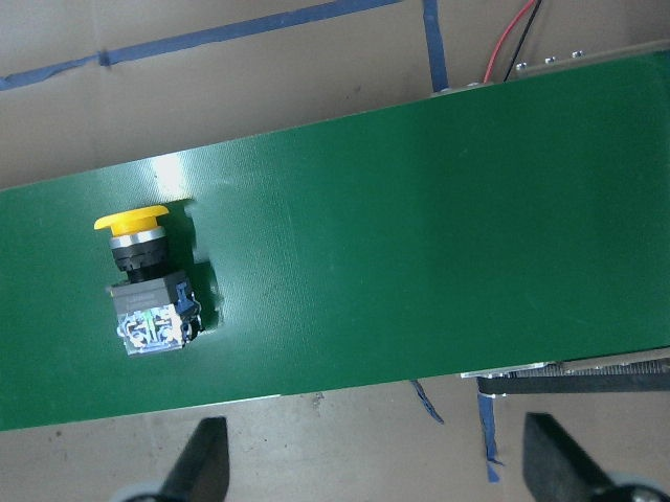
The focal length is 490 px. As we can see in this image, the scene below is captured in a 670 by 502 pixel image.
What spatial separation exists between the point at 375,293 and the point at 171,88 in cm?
21.4

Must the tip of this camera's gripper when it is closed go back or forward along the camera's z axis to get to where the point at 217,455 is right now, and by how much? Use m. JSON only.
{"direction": "back", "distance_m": 0.027}

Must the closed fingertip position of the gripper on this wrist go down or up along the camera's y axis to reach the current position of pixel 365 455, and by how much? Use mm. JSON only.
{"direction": "down", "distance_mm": 91}

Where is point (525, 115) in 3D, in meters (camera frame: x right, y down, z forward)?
(0.098, -0.071, 0.255)

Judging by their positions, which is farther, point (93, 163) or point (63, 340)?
point (93, 163)

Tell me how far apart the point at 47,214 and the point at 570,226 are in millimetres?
301

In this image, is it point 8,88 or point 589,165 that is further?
point 8,88

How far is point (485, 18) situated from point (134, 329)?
0.292 meters

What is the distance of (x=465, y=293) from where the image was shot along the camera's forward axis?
0.872 feet

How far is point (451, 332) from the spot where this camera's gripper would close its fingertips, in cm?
12.0

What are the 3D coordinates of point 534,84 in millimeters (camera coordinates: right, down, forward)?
(103, -87, 253)

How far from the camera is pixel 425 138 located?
0.262 metres

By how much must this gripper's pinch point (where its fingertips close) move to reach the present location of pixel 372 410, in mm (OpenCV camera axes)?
(13, 57, 190)

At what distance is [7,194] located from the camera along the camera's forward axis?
0.970 ft

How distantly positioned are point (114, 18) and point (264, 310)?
0.809ft

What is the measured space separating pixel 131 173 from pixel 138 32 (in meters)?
0.131

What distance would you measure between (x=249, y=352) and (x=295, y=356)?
2.7 centimetres

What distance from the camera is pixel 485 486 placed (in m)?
0.344

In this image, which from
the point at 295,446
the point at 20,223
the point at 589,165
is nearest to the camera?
the point at 589,165

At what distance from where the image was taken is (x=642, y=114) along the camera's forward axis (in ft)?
0.814

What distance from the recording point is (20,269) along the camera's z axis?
30.1 cm

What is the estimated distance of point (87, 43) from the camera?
356mm

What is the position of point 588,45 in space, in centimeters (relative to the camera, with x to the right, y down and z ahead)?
(16.2, -13.3, 31.3)

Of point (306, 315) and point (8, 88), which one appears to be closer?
point (306, 315)

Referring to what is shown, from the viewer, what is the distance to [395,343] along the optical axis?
0.272 metres

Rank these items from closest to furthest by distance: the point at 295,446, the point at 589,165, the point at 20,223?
1. the point at 589,165
2. the point at 20,223
3. the point at 295,446

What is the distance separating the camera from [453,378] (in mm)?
341
